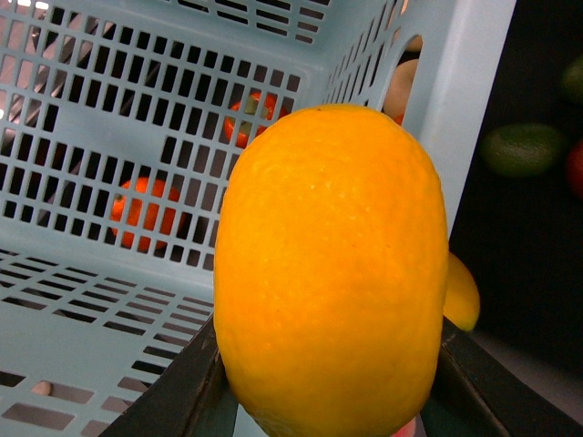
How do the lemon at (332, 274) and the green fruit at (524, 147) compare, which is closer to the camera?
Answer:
lemon
